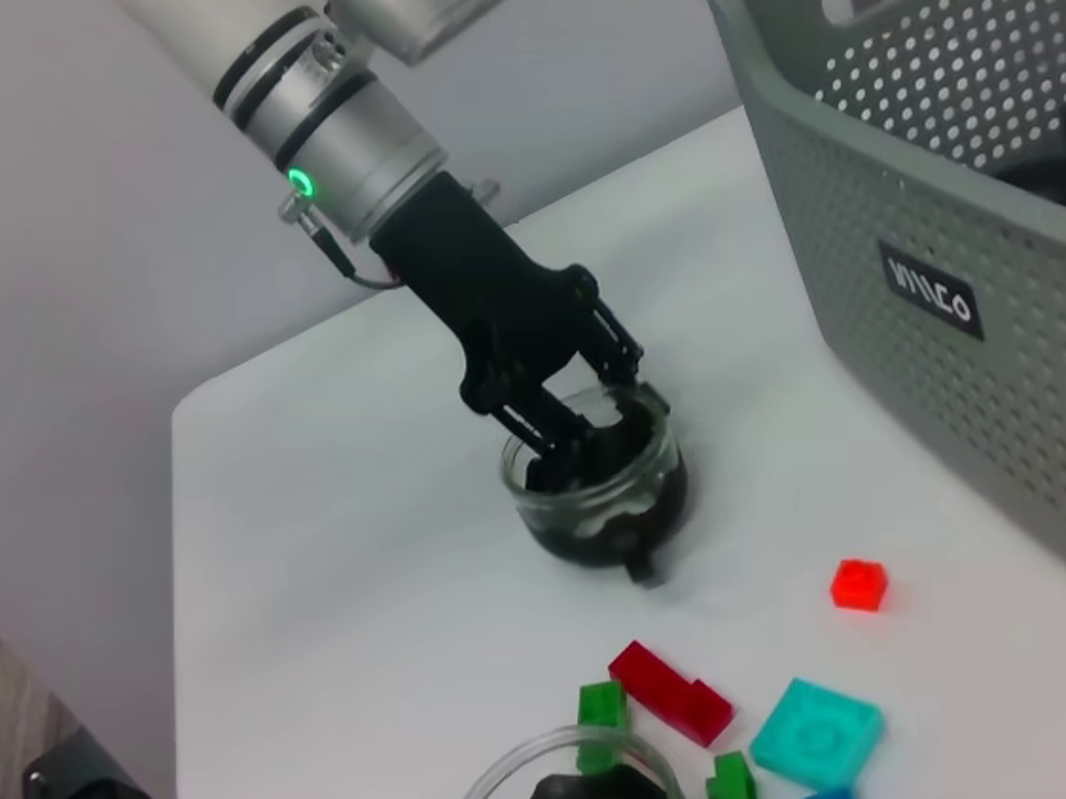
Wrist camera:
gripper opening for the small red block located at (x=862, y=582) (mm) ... 18
